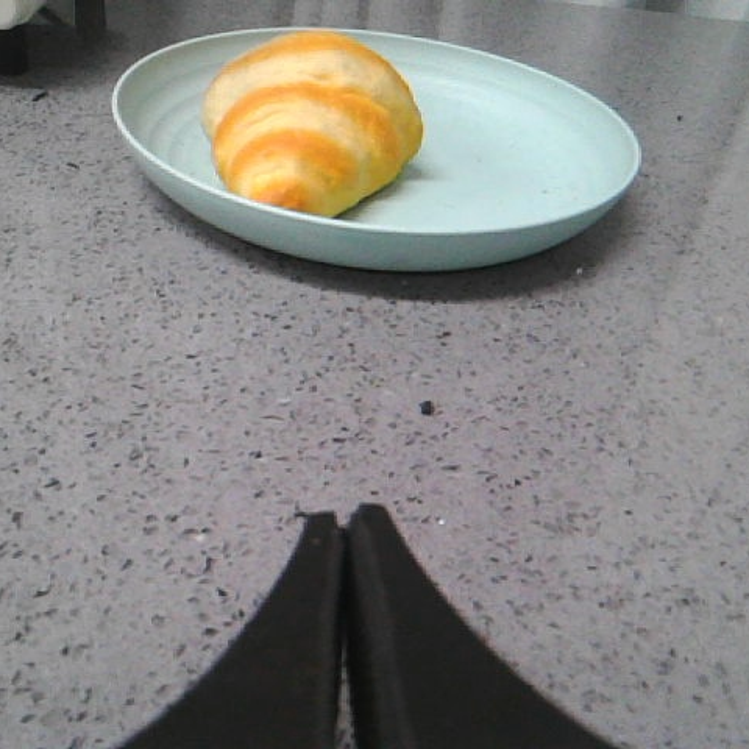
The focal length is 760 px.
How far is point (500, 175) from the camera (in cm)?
31.6
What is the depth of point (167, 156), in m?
0.292
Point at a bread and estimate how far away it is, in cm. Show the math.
Location: (312, 124)
Edges: (216, 170), (402, 78)
Size in the image = √((402 − 216)² + (170 − 78)²) = 208 px
Real size ≈ 7.6 cm
Distance from the camera = focal length × real size / size in the image = 760 × 7.6 / 208 = 27.8 cm
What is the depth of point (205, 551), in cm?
15.9
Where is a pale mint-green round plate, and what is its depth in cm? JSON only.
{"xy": [525, 159], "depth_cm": 33.0}
